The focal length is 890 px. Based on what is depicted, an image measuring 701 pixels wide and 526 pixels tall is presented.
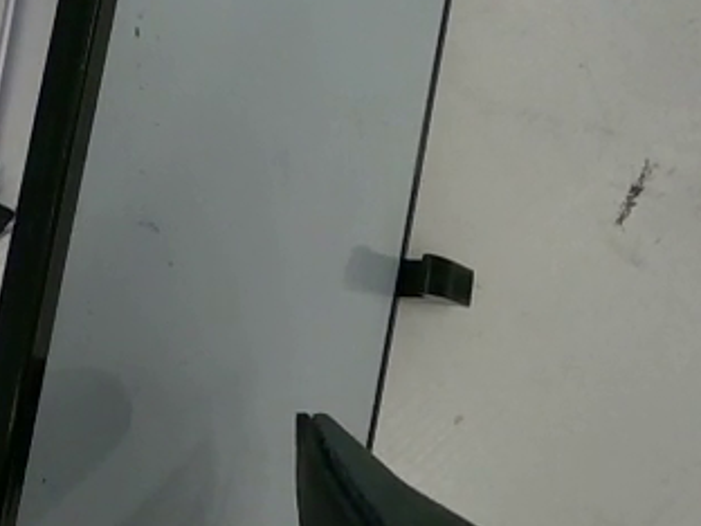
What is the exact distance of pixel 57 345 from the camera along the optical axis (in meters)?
0.118

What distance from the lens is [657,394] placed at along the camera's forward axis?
1.147ft

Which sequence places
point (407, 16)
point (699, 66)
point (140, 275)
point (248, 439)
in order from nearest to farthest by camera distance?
1. point (140, 275)
2. point (248, 439)
3. point (407, 16)
4. point (699, 66)

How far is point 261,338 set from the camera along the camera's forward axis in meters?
0.193

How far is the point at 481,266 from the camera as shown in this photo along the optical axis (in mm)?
332

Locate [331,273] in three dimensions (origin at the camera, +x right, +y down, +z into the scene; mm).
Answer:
(-6, 3, 237)

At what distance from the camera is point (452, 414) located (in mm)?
324

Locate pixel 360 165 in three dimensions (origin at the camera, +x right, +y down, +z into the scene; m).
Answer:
(0.002, -0.027, 0.250)

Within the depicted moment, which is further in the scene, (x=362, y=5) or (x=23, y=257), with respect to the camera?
(x=362, y=5)

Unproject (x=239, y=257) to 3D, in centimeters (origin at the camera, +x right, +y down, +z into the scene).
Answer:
(-2.2, -0.1, 17.7)

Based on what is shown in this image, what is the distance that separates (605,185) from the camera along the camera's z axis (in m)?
0.350

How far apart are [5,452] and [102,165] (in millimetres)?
43

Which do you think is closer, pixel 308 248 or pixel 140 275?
pixel 140 275

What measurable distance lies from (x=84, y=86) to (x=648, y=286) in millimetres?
279

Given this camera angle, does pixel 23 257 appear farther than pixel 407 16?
No

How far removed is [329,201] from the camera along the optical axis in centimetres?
22.8

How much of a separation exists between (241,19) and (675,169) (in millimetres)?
240

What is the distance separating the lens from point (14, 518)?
110 mm

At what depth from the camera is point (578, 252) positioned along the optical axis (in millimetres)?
345

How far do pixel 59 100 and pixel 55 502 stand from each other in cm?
5.6

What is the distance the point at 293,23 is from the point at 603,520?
233 millimetres

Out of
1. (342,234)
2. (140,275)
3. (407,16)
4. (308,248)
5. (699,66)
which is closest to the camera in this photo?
(140,275)
